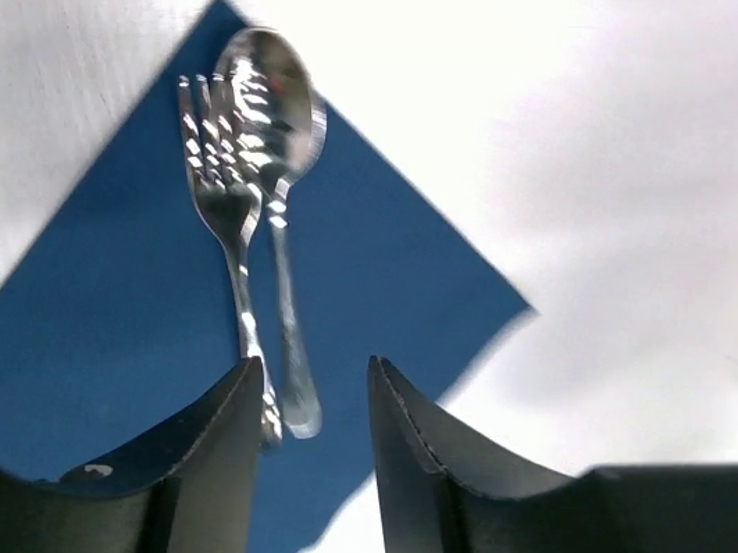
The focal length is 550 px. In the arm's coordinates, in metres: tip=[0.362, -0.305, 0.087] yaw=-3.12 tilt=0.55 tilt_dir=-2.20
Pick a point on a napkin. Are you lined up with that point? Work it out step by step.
Napkin: at (109, 331)
Where the gripper would land: (247, 267)
Offset right in the image ~ -0.055 m
Offset up in the image ~ -0.019 m
Image right, in the arm's axes = (cos(yaw), sin(yaw)) = (cos(-3.12), sin(-3.12)) = (-1.000, -0.022)
Image up, in the arm's axes = (-sin(yaw), cos(yaw)) = (0.022, -1.000)
Move = offset right * image right + offset up * image up = -0.055 * (-1.000, -0.022) + (-0.019) * (0.022, -1.000) = (0.055, 0.020) m
Goal = tip + move = (0.362, -0.305) + (0.055, 0.020) = (0.417, -0.285) m
Length of the move = sqrt(0.055**2 + 0.020**2) = 0.059 m
Lined up (within 0.02 m)? 0.059 >= 0.02, so no
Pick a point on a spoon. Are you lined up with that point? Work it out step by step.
Spoon: at (278, 122)
Where the gripper would land: (247, 267)
Offset right in the image ~ 0.011 m
Offset up in the image ~ 0.056 m
Image right, in the arm's axes = (cos(yaw), sin(yaw)) = (cos(-3.12), sin(-3.12)) = (-1.000, -0.022)
Image up, in the arm's axes = (-sin(yaw), cos(yaw)) = (0.022, -1.000)
Move = offset right * image right + offset up * image up = 0.011 * (-1.000, -0.022) + 0.056 * (0.022, -1.000) = (-0.010, -0.056) m
Goal = tip + move = (0.362, -0.305) + (-0.010, -0.056) = (0.352, -0.361) m
Length of the move = sqrt((-0.010)**2 + (-0.056)**2) = 0.057 m
Lined up (within 0.02 m)? 0.057 >= 0.02, so no
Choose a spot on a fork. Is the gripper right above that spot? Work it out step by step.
Fork: at (225, 199)
Where the gripper would land: (247, 267)
Offset right in the image ~ -0.007 m
Offset up in the image ~ 0.028 m
Image right, in the arm's axes = (cos(yaw), sin(yaw)) = (cos(-3.12), sin(-3.12)) = (-1.000, -0.022)
Image up, in the arm's axes = (-sin(yaw), cos(yaw)) = (0.022, -1.000)
Move = offset right * image right + offset up * image up = -0.007 * (-1.000, -0.022) + 0.028 * (0.022, -1.000) = (0.008, -0.028) m
Goal = tip + move = (0.362, -0.305) + (0.008, -0.028) = (0.370, -0.333) m
Length of the move = sqrt(0.008**2 + (-0.028)**2) = 0.029 m
Lined up (within 0.02 m)? 0.029 >= 0.02, so no
